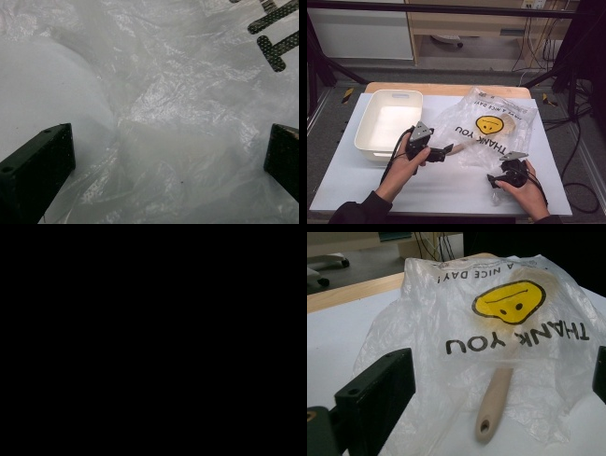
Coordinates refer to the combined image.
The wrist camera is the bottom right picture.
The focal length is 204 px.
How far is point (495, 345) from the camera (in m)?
0.274
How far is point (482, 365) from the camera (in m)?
0.254
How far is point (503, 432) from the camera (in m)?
0.198
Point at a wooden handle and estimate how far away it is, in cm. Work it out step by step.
Location: (493, 404)
Edge pixels: (482, 400), (503, 407)
Apparent size = √((503 − 482)² + (407 − 400)²) = 22 px
Real size ≈ 2.4 cm
Depth = focal length × real size ÷ apparent size = 204 × 2.4 ÷ 22 = 22.3 cm
